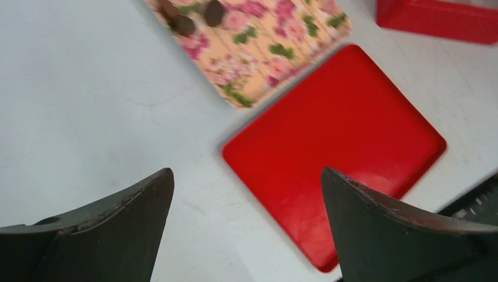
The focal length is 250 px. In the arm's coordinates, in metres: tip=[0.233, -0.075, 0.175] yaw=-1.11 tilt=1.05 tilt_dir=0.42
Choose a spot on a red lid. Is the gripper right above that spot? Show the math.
Red lid: pixel (340, 158)
Going straight down, the gripper lands at: (237, 178)
Offset right in the picture: about 0.137 m
Offset up in the picture: about 0.026 m
Picture right, in the arm's axes = (cos(yaw), sin(yaw)) = (cos(-1.11), sin(-1.11)) = (0.445, -0.896)
Picture up, in the arm's axes = (-sin(yaw), cos(yaw)) = (0.896, 0.445)
Move = offset right * picture right + offset up * picture up = 0.137 * (0.445, -0.896) + 0.026 * (0.896, 0.445) = (0.084, -0.111) m
New position = tip + move = (0.233, -0.075) + (0.084, -0.111) = (0.317, -0.186) m
Distance to move = sqrt(0.084^2 + (-0.111)^2) = 0.139 m
Lined up (within 0.02 m)? 0.139 >= 0.02, so no
